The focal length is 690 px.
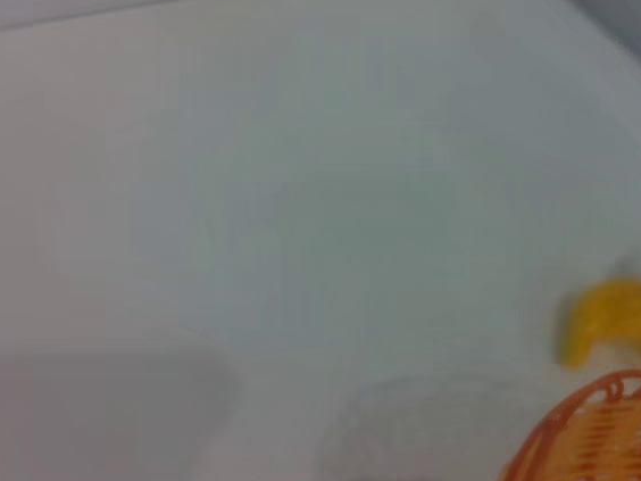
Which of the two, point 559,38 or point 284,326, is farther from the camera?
point 559,38

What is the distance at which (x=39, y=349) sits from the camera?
27.4 cm

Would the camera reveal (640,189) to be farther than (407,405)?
Yes

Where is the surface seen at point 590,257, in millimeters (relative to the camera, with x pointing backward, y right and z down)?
(-491, 189, 12)

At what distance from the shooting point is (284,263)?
0.360 metres

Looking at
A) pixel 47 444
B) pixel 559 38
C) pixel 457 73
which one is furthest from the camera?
pixel 559 38

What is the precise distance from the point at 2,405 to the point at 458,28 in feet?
1.683

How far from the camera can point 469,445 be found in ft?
1.112

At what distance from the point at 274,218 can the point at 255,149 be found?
0.053 metres

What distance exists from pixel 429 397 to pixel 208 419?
0.116 m

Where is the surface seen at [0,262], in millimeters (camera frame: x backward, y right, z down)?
(-291, -134, 9)

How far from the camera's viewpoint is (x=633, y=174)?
1.970ft

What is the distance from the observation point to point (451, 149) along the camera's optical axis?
1.642ft

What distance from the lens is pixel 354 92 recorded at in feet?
1.614

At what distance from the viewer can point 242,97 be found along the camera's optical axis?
43.3cm

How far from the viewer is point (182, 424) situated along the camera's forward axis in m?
0.280

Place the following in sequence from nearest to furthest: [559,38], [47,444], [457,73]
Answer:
[47,444]
[457,73]
[559,38]

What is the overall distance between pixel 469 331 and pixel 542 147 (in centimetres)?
23.3

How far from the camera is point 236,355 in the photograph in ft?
1.023

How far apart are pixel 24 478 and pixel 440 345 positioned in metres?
0.213

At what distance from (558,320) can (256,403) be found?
219mm

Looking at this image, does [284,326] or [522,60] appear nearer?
[284,326]

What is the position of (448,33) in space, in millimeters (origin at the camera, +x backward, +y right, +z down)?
(-616, 113, -183)
